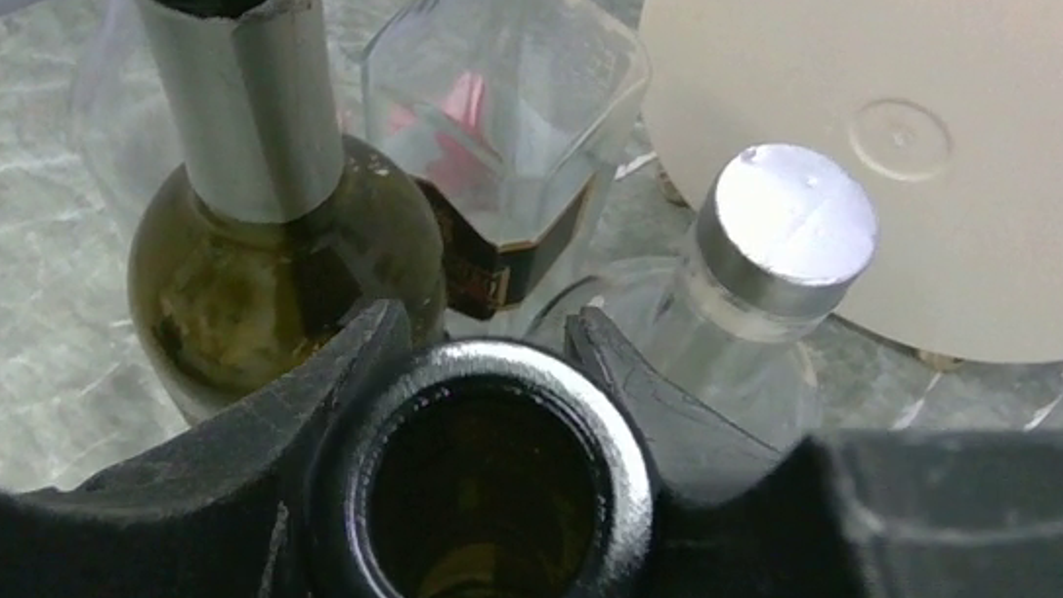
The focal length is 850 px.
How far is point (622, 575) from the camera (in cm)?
8.3
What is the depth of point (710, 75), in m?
0.349
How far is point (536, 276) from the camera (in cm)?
26.4
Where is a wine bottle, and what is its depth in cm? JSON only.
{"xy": [501, 67], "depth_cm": 21.0}
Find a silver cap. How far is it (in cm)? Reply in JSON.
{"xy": [782, 223], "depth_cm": 15.9}
